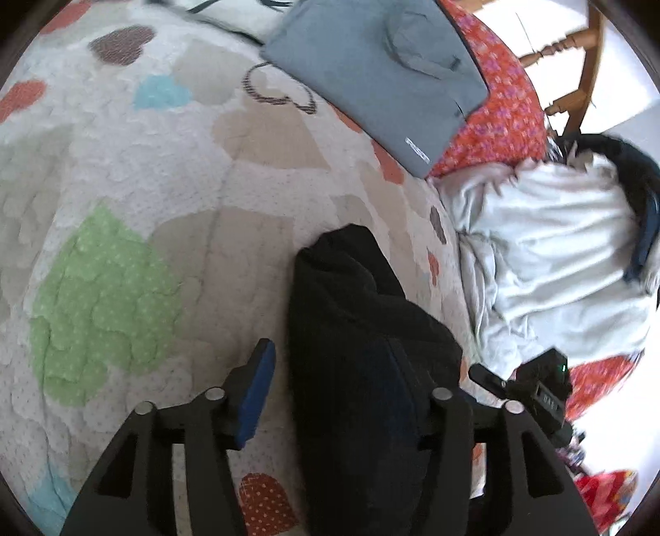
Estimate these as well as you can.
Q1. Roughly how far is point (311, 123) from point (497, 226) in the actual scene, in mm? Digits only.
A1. 475

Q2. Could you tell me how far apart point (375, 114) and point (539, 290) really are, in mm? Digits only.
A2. 535

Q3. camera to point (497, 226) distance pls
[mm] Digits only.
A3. 483

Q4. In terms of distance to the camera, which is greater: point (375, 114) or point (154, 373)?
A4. point (375, 114)

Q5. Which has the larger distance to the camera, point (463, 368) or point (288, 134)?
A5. point (463, 368)

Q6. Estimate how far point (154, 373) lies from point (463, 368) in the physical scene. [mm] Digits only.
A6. 420

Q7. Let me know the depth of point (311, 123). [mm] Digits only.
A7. 245

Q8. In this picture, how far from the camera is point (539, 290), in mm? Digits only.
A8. 456

